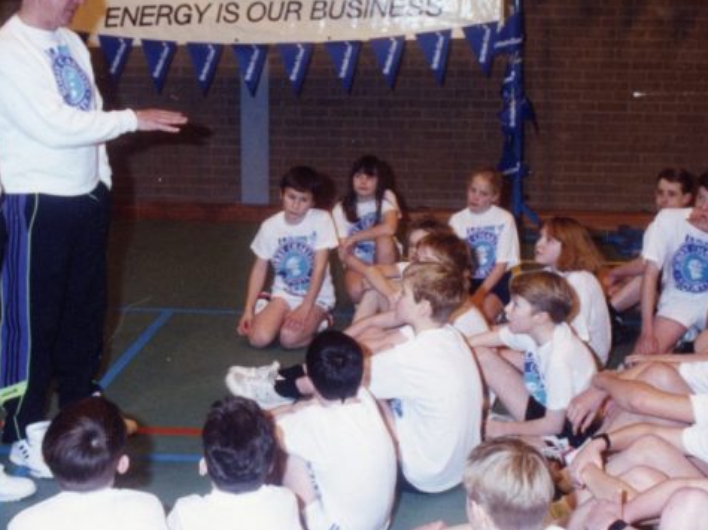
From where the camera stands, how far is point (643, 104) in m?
8.98

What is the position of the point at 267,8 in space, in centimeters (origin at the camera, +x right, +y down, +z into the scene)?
(-71, -211, 798)

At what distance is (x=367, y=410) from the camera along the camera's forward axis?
3.08 metres

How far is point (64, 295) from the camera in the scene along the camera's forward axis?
3.86m

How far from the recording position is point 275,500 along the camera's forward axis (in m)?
2.55

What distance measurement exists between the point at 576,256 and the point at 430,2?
3.86 meters

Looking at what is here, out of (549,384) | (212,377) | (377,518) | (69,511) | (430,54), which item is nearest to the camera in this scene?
(69,511)

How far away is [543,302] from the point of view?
3.70 metres

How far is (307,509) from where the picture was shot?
314 cm

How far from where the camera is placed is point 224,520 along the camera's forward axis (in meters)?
2.48

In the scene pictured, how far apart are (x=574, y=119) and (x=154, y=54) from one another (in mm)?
3873

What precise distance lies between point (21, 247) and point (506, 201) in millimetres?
5526

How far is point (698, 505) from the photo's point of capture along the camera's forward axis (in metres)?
2.52

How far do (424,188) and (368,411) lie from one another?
6.40 metres

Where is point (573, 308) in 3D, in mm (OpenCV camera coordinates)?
(956, 191, 4258)

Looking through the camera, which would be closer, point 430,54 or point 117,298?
point 117,298

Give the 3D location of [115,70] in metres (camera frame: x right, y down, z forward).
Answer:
(-2.01, -1.65, 8.30)

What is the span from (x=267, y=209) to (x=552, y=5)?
10.8ft

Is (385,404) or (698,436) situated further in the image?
(385,404)

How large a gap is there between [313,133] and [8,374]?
5.90m

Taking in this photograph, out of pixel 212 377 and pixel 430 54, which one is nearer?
pixel 212 377

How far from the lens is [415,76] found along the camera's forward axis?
30.0 ft

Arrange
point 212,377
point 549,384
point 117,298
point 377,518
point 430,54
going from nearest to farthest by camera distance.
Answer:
point 377,518 < point 549,384 < point 212,377 < point 117,298 < point 430,54
